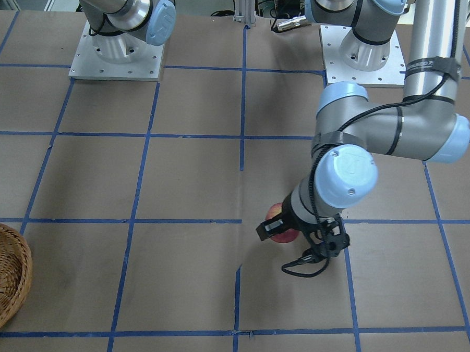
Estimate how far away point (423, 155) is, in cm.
53.5
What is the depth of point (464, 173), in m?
0.94
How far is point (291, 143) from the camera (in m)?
0.98
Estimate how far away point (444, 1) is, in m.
0.53
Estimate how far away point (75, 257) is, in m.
0.80
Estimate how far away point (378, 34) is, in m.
0.99
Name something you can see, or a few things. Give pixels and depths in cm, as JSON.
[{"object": "black power adapter", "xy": [287, 0], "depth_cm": 224.1}, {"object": "metal base plate image-right", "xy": [393, 73], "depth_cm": 109.4}, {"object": "metal base plate image-left", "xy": [85, 62], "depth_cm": 106.3}, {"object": "silver cable connector", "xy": [286, 24], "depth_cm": 117.0}]
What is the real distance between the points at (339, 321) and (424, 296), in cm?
19.9
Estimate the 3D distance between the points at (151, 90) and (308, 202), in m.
0.70
